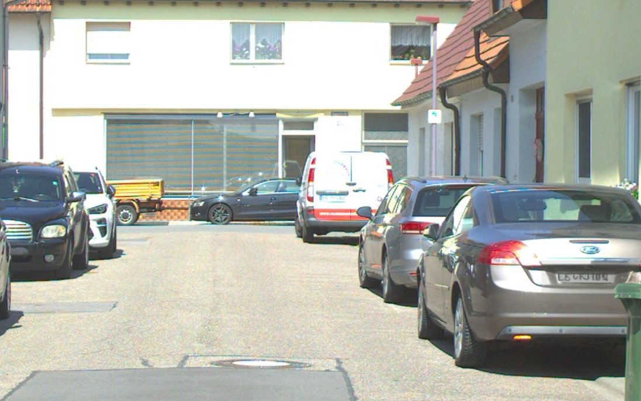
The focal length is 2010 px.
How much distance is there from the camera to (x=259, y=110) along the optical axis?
59.4 meters

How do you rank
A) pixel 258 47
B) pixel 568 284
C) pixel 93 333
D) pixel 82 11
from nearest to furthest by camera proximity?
pixel 568 284
pixel 93 333
pixel 82 11
pixel 258 47

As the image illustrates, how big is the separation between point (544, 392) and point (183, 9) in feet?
151

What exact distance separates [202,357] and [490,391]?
2814mm

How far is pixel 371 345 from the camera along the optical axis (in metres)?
17.4

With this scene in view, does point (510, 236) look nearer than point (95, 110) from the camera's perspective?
Yes

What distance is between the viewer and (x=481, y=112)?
130ft

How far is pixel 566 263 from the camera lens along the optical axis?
48.7 ft

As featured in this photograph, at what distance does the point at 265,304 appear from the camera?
22.0m

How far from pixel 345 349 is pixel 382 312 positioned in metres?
4.66

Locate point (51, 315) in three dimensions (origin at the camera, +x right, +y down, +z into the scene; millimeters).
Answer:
(-2785, 1177, 20737)

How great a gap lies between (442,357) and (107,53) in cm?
4392

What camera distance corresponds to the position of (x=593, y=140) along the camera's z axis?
27.6 meters

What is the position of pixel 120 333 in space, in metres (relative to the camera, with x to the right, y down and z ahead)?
(-1.83, 1.21, 18.30)

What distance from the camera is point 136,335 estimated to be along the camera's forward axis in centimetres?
1819

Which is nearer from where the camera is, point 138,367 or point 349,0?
point 138,367

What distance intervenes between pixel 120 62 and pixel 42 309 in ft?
125

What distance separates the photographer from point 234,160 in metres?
59.5

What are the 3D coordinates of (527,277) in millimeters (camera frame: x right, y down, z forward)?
(1517, 559, 14823)

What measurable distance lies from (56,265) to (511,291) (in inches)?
526

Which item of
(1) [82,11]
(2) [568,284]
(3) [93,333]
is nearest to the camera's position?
(2) [568,284]

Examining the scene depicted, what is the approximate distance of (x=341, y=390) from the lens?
1368cm
